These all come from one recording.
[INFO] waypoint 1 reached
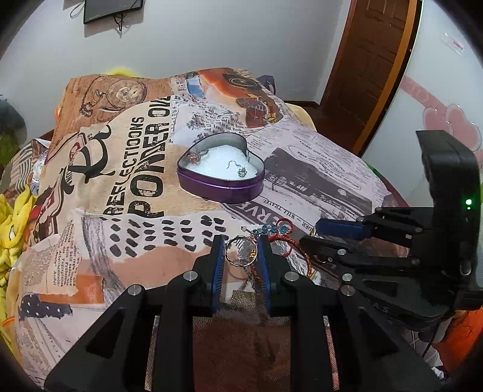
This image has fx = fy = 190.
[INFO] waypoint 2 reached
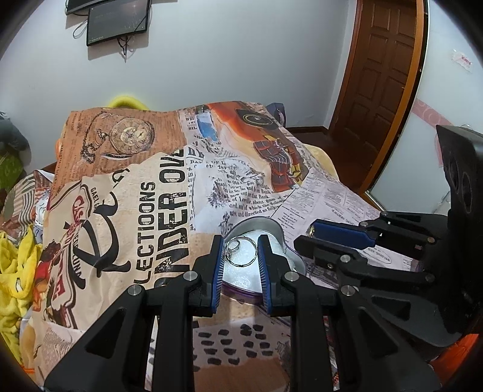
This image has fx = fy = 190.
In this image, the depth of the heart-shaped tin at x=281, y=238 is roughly 21 centimeters.
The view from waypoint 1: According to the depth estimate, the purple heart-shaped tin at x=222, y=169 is 22 centimeters from the camera.
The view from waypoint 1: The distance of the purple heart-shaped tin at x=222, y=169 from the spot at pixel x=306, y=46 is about 191 centimeters.
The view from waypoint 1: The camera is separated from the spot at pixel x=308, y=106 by 197 centimeters.
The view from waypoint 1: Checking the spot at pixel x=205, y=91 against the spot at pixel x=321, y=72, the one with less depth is the spot at pixel x=205, y=91.
